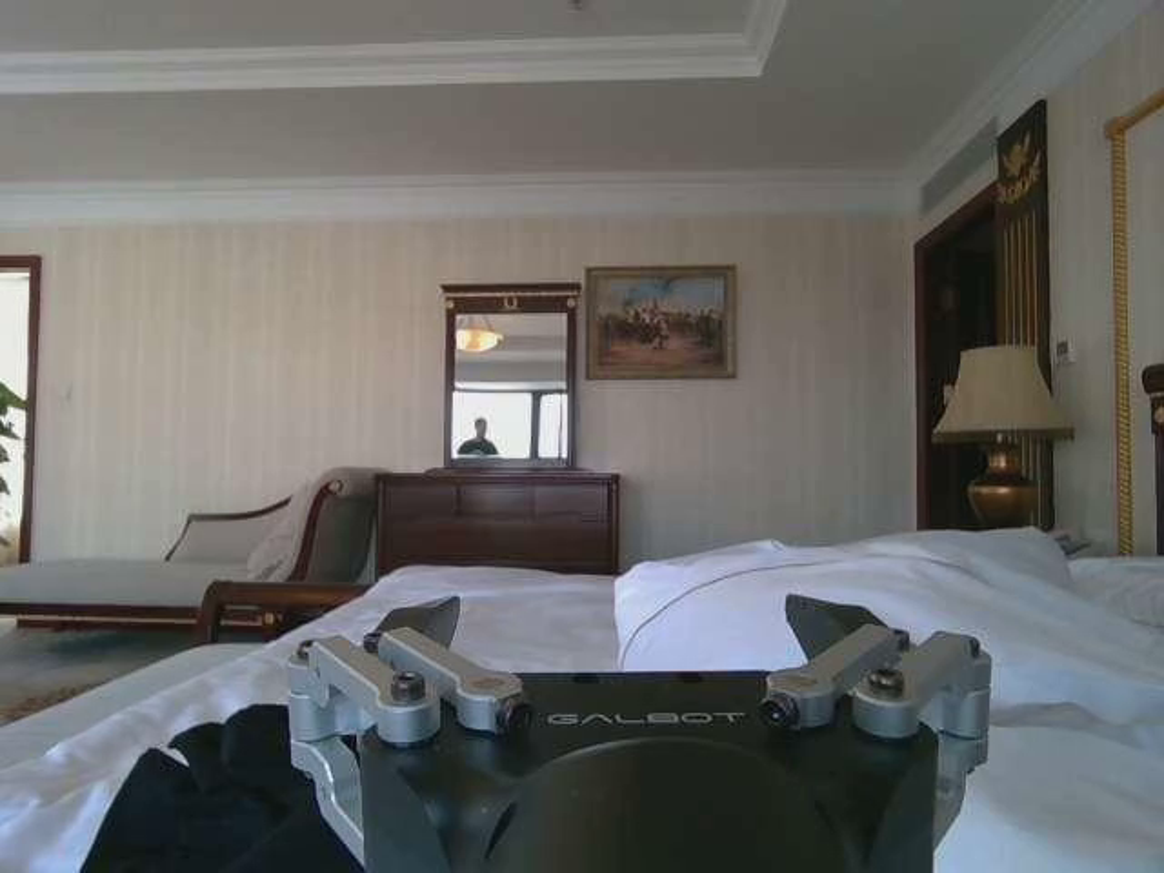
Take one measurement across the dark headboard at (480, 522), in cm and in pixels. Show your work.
Real size ≈ 112.8 cm
Edge pixels: (377, 523), (617, 521)
Size in pixels = sqrt((617 - 377)^2 + (523 - 521)^2) = 240 px
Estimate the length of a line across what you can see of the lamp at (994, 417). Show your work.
Real size ≈ 55.9 cm
Edge pixels: (964, 351), (1034, 501)
Size in pixels = sqrt((1034 - 964)^2 + (501 - 351)^2) = 166 px
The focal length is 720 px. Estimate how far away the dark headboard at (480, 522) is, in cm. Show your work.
Depth = focal length * real size / size in pixels = 720 * 112.8 / 240 = 338.4 cm
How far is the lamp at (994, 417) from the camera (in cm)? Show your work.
Depth = focal length * real size / size in pixels = 720 * 55.9 / 166 = 242.5 cm
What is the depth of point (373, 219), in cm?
391.9
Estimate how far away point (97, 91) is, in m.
2.975
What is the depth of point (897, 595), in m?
0.503
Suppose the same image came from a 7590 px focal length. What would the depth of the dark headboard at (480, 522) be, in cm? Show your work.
Depth = focal length * real size / size in pixels = 7590 * 112.8 / 240 = 3567.3 cm
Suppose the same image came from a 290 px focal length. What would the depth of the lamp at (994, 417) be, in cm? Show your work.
Depth = focal length * real size / size in pixels = 290 * 55.9 / 166 = 97.7 cm
